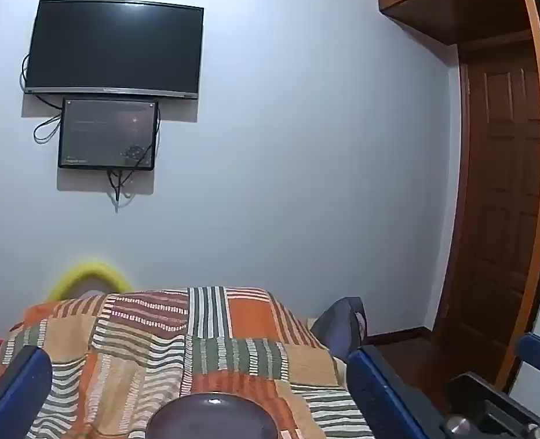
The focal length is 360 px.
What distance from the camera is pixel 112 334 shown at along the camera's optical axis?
623mm

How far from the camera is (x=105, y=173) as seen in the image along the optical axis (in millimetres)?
1326

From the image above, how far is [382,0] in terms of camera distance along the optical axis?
172.4 centimetres

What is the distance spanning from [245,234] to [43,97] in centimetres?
107.2

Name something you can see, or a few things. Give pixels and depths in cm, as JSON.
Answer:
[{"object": "empty purple plate", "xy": [212, 434], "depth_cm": 45.0}, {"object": "striped patchwork cloth", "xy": [142, 337], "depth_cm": 66.0}, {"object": "TV", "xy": [114, 47], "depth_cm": 120.5}, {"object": "wooden door", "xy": [501, 221], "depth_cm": 175.2}]

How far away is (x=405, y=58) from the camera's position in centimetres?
188.4

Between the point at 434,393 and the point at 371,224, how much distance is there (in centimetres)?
97.9

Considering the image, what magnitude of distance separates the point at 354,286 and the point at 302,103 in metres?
0.997

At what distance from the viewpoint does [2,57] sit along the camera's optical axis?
3.494 ft

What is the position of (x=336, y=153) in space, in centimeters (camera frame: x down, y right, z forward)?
(-32.7, 34.1, 175.1)

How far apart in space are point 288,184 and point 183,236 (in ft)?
1.767

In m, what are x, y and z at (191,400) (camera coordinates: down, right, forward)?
(0.288, -0.116, 0.505)

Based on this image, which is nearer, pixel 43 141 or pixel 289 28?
pixel 43 141

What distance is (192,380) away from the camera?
0.586m

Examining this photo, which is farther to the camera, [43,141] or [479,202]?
[479,202]

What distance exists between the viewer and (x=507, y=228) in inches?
67.24

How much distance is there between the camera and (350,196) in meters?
1.818

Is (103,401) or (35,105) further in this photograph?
(35,105)
